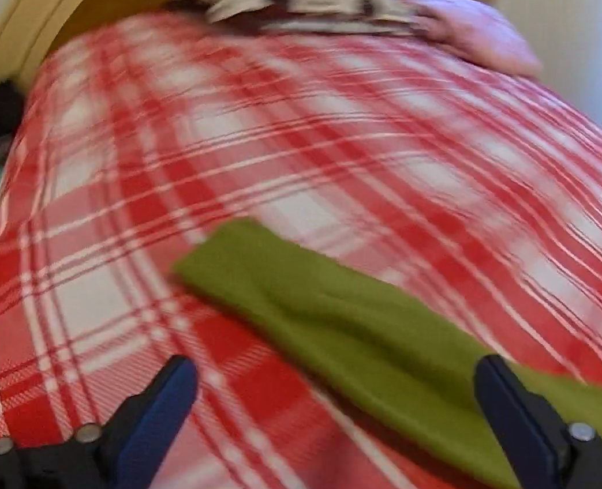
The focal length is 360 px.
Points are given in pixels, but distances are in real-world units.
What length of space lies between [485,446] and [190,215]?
0.229m

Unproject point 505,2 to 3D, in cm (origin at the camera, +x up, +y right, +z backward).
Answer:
(129.4, 102.6, -129.3)

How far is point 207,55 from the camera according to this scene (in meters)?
0.497

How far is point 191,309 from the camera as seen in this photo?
185 millimetres

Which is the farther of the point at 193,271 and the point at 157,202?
the point at 157,202

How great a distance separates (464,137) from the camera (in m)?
0.423

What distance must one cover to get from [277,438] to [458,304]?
0.480 ft

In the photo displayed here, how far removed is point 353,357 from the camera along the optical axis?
0.547 ft

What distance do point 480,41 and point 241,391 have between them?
1.119 meters

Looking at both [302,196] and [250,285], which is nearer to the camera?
[250,285]

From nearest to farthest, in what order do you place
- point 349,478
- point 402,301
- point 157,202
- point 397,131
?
point 349,478 < point 402,301 < point 157,202 < point 397,131

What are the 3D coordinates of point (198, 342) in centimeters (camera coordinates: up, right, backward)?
(-5.0, -5.3, -17.1)

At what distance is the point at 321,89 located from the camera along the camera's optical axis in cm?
44.5

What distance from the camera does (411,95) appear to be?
499mm

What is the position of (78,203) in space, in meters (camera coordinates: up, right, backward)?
(0.032, -0.171, -0.231)

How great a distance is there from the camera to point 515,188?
35.4cm

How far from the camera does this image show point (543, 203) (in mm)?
346

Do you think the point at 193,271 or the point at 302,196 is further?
the point at 302,196

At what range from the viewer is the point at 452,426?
142 millimetres

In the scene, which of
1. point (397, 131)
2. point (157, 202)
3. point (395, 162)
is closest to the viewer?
point (157, 202)

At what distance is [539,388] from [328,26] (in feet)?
2.631

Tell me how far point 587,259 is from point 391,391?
0.301 m
